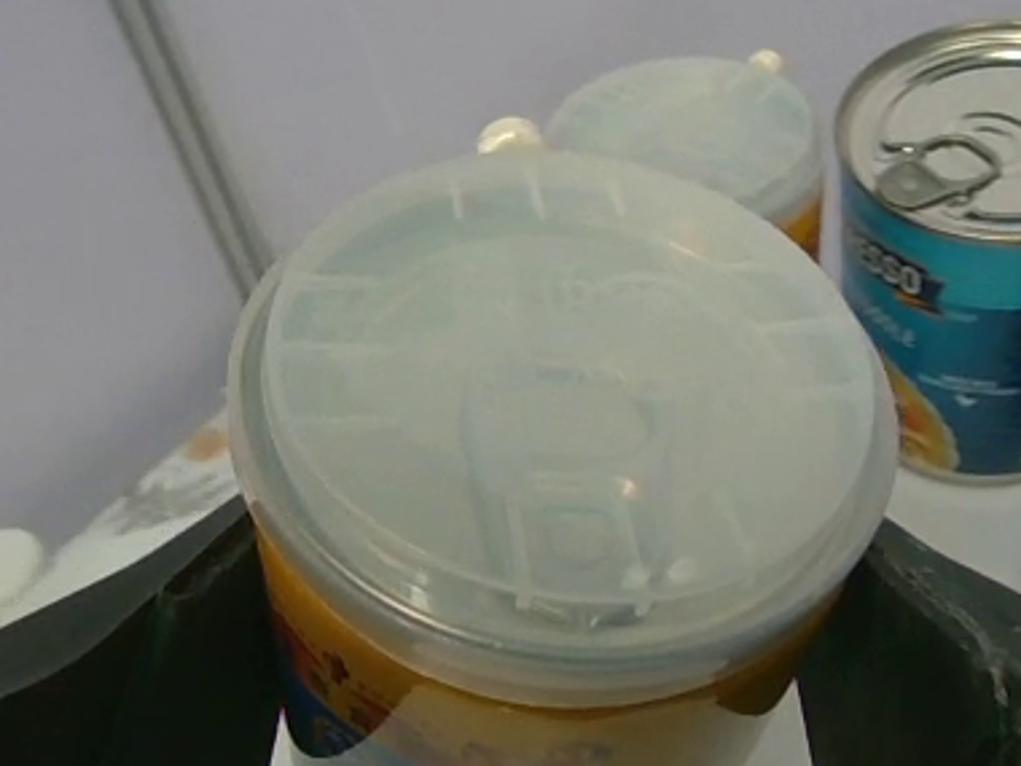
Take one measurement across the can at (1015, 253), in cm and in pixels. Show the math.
Real span ≈ 13.0 cm
Edges: (1015, 22), (1015, 477)
Span in the image = 477 - 22 = 455 px
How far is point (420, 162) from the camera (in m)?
0.735
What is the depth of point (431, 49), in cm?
65.7
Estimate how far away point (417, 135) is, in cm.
71.7
